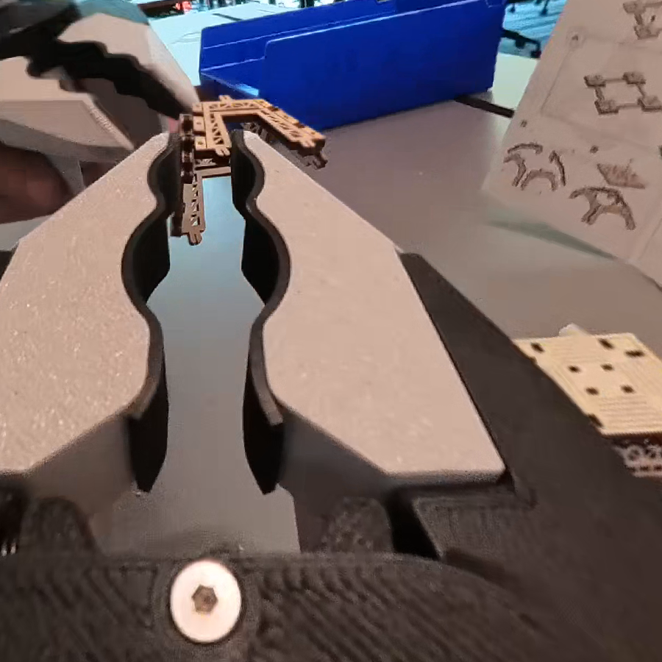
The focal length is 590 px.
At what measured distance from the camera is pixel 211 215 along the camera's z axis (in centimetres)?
43.5

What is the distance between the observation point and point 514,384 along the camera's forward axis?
0.272 ft

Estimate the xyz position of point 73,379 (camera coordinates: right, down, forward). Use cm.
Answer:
(-3.2, 0.6, 7.1)

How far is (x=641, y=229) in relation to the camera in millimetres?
343

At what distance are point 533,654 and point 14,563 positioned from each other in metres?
0.043

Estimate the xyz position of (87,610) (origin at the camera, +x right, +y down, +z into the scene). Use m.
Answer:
(-0.021, 0.022, 0.053)

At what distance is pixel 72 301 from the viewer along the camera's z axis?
0.262 feet

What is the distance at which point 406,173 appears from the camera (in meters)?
0.482

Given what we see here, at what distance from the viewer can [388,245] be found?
0.099 metres

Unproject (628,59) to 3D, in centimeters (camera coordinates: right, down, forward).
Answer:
(15.5, -14.9, 33.0)

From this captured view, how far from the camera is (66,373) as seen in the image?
0.235 feet

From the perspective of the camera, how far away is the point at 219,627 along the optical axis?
0.059 meters

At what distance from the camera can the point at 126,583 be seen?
2.15 inches
